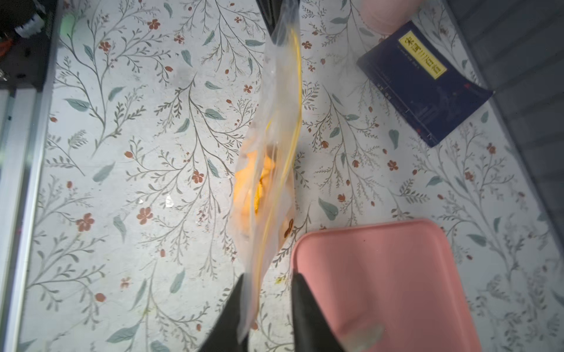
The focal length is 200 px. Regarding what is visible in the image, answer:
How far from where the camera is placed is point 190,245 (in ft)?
0.779

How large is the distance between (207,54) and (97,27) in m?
0.162

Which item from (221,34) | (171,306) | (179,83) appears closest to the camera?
(171,306)

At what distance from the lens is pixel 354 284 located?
247mm

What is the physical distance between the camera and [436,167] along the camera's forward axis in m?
0.309

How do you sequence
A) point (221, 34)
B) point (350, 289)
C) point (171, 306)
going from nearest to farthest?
1. point (171, 306)
2. point (350, 289)
3. point (221, 34)

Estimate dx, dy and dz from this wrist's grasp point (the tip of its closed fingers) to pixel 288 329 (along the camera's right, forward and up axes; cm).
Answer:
(1.7, 13.2, -11.7)

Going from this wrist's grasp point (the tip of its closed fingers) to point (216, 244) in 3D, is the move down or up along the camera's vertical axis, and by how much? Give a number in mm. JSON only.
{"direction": "down", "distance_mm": 31}

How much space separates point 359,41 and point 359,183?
245 mm

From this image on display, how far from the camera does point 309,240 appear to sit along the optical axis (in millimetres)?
254

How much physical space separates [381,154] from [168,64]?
346mm

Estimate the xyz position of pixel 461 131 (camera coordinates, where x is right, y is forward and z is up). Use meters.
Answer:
(0.317, 0.331, 0.065)

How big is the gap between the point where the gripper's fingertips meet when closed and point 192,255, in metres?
0.175

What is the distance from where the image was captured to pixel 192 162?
0.262 metres

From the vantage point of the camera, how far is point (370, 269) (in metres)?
0.255

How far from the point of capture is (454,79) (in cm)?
33.0

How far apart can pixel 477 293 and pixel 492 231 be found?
0.300ft

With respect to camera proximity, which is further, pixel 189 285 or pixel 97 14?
pixel 97 14

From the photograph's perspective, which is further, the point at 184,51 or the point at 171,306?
the point at 184,51

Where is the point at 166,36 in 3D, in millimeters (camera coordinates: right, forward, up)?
(-166, 306, 198)

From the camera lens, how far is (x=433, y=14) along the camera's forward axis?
0.398m

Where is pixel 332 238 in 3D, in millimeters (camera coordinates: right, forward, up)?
(78, 259, -81)

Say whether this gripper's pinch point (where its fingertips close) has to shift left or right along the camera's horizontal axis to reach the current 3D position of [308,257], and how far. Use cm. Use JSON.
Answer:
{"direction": "right", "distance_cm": 4.3}

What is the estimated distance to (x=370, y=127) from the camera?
311mm

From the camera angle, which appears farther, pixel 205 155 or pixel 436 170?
pixel 436 170

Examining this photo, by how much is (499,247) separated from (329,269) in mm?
265

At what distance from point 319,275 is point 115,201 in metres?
0.262
